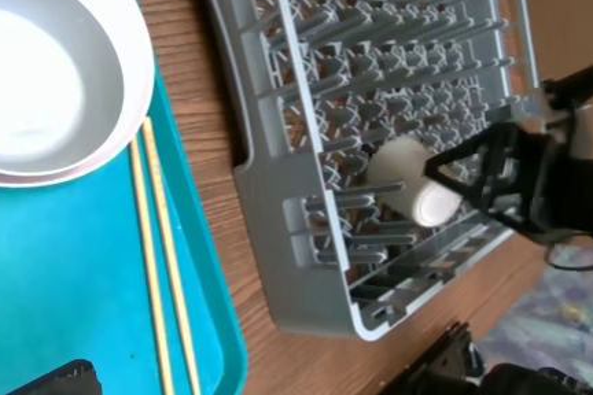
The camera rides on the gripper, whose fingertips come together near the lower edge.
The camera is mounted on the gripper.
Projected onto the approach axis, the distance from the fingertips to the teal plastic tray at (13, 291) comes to 6.5 in.
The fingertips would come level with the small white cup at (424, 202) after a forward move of 12.7 in.
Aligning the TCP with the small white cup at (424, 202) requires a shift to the right.
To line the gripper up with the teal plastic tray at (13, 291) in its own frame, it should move 7.6 in to the left and 3.6 in down.
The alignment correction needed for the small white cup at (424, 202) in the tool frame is 4.2 in to the right and 3.7 in down.
